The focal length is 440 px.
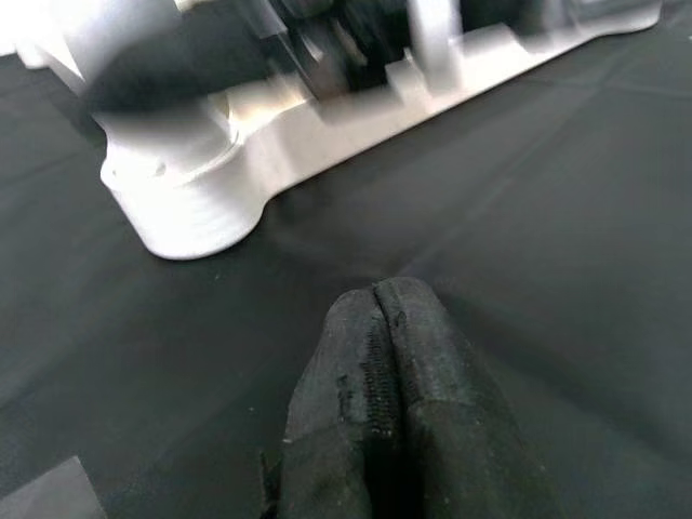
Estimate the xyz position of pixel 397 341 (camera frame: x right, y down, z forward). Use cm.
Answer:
(0.8, 1.3, 7.0)

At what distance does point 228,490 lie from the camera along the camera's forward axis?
104 mm

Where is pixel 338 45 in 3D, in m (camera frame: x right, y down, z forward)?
(-0.003, -0.062, 0.128)

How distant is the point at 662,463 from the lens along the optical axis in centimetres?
11.6

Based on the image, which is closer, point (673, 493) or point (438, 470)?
point (438, 470)

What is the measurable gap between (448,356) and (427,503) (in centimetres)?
2.0

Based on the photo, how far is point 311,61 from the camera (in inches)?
5.20

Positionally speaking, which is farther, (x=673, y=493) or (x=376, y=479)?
(x=673, y=493)

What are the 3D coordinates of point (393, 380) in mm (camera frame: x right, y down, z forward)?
(6, 18, 64)

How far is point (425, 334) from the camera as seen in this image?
69 millimetres

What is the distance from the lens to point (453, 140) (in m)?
0.276

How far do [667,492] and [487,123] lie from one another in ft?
0.764

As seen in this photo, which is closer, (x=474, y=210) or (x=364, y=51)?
(x=364, y=51)

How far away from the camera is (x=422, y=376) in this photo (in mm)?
62

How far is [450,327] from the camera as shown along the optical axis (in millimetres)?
73

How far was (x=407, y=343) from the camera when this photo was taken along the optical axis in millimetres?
68

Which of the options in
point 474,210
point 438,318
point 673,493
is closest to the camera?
point 438,318

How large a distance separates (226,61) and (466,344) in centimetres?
10.9

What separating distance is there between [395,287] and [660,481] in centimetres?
9.2

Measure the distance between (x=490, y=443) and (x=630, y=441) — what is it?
96mm

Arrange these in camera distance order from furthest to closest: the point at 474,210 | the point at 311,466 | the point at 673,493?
the point at 474,210, the point at 673,493, the point at 311,466

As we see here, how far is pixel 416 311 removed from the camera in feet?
0.247

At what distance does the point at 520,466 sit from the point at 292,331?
0.326 ft
